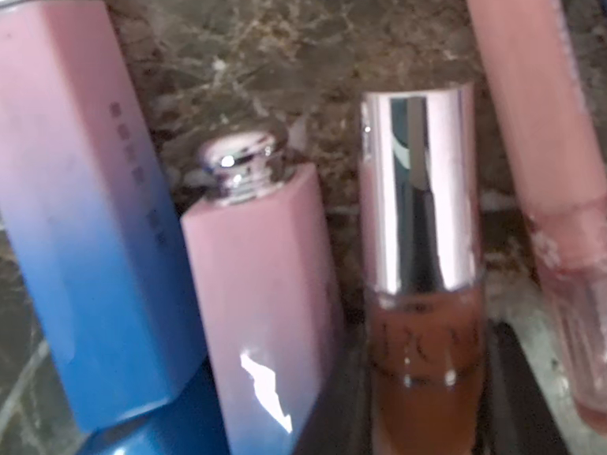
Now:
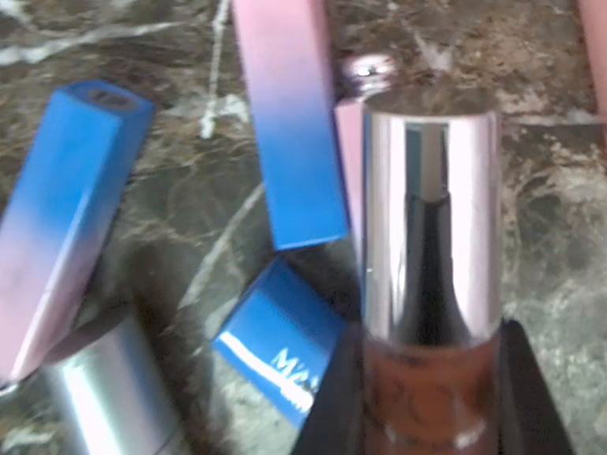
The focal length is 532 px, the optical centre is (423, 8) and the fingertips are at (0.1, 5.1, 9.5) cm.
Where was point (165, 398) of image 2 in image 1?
out of view
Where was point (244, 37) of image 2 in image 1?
out of view
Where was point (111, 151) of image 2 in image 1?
out of view
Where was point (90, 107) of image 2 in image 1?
out of view
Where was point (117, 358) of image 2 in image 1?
out of view
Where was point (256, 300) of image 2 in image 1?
out of view
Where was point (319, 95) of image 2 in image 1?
[101, 208]
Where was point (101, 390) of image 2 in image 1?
out of view
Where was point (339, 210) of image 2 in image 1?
[157, 368]
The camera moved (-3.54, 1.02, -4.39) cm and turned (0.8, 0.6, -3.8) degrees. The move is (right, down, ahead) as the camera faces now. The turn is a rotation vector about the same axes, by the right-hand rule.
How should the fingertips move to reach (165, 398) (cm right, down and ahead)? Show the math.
Match in image 1: out of view, so can't triangulate
Estimated depth ≈ 14.4 cm
Right of the camera ≈ -7.0 cm
Down from the camera ≈ 9.9 cm
Offset = (right, down, depth) − fingertips = (-7.0, 9.9, 14.4) − (0.1, 5.1, 9.5) = (-7.1, 4.8, 4.9) cm
If I closed now, would that point be between the fingertips? no
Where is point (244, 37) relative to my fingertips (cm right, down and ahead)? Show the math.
Match in image 1: out of view, so can't triangulate
Estimated depth ≈ 13.5 cm
Right of the camera = (x − centre x) × depth ÷ focal length = (244 − 423) × 13.5 ÷ 532 = -4.5 cm
Down from the camera = (y − centre y) × depth ÷ focal length = (37 − 8) × 13.5 ÷ 532 = 0.7 cm
Offset = (right, down, depth) − fingertips = (-4.5, 0.7, 13.5) − (0.1, 5.1, 9.5) = (-4.6, -4.4, 4.0) cm
If I closed now, would that point be between the fingertips? no
